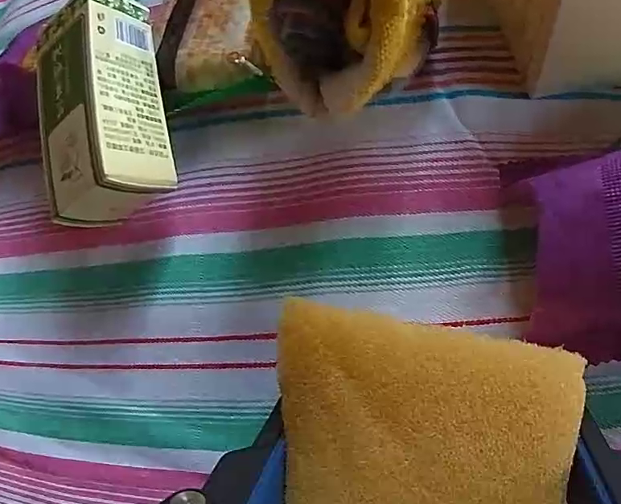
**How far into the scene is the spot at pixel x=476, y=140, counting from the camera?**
5.8 inches

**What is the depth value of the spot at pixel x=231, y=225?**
6.4 inches

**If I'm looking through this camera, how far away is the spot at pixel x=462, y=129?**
5.9 inches

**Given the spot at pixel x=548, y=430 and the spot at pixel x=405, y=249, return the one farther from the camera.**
the spot at pixel x=405, y=249

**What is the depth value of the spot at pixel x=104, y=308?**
6.6 inches

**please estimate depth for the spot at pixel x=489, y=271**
5.4 inches

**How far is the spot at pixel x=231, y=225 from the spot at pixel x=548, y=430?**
4.5 inches

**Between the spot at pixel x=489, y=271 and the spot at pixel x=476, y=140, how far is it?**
1.7 inches

